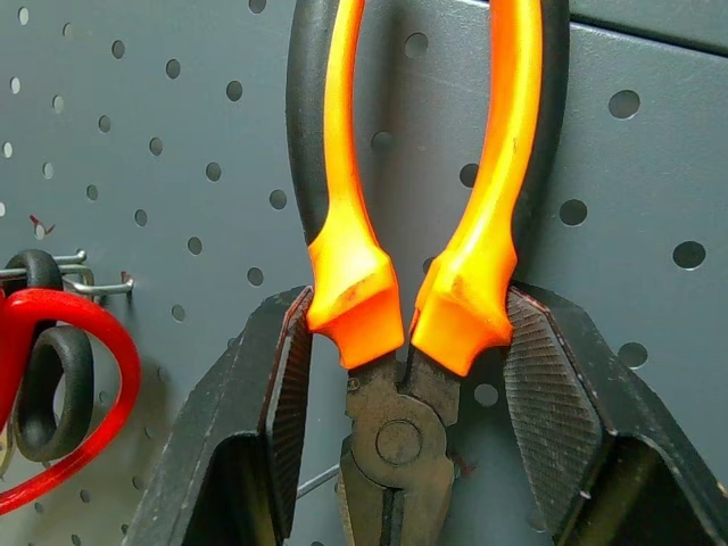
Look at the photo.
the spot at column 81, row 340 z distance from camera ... 12 cm.
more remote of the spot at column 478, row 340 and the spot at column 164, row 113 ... The spot at column 164, row 113.
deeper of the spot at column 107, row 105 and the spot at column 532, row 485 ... The spot at column 107, row 105.
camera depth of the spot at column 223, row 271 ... 14 cm.
